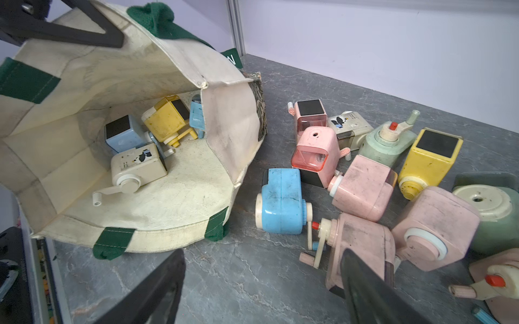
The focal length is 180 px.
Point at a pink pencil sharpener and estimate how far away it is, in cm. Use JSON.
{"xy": [433, 232], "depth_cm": 18.8}
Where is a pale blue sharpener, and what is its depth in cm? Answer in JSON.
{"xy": [283, 212], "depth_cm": 24.2}
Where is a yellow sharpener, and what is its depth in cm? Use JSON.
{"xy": [435, 149], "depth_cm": 24.2}
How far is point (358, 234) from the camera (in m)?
0.212
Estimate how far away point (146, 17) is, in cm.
17.6
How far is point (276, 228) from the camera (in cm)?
24.8
